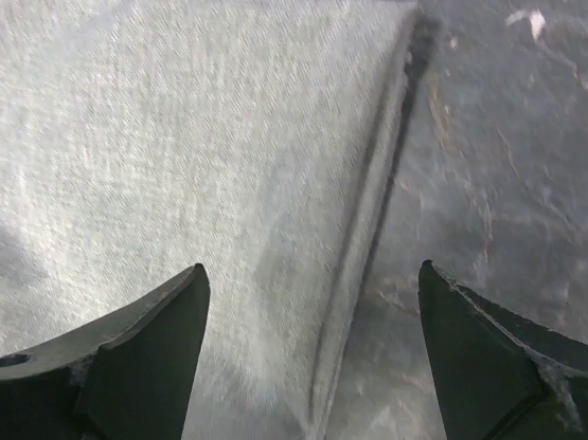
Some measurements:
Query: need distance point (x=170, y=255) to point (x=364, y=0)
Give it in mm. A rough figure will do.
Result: approx. 129 mm
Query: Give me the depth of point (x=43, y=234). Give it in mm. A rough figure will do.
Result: approx. 232 mm
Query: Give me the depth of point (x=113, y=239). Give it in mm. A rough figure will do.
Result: approx. 216 mm
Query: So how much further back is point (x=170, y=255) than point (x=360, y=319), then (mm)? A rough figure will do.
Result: approx. 32 mm
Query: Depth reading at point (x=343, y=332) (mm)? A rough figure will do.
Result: approx. 174 mm
